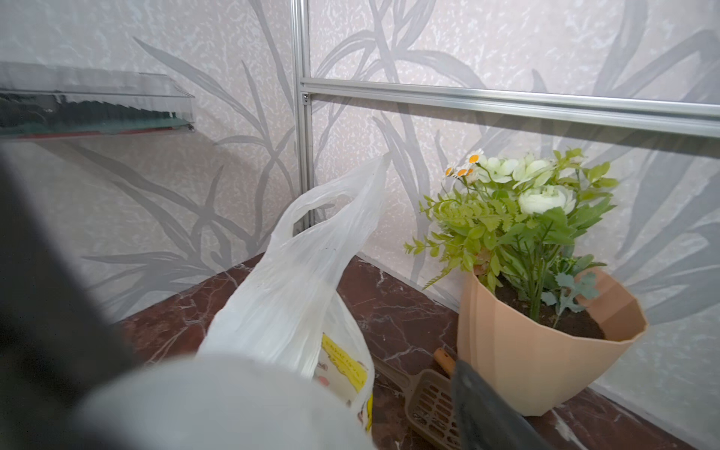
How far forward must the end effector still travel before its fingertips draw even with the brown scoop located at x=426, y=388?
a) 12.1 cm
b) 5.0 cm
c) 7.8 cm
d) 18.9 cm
d
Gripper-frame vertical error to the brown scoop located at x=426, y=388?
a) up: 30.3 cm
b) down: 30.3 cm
b
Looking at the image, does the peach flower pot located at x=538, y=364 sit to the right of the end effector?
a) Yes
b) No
a
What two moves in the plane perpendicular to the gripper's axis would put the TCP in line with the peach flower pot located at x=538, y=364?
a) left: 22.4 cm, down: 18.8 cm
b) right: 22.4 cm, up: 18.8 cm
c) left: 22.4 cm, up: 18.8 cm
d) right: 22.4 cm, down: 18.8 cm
d
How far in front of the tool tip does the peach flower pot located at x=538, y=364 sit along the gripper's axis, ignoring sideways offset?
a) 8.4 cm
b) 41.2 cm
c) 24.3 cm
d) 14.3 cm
d
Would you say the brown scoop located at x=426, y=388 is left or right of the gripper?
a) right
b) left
a
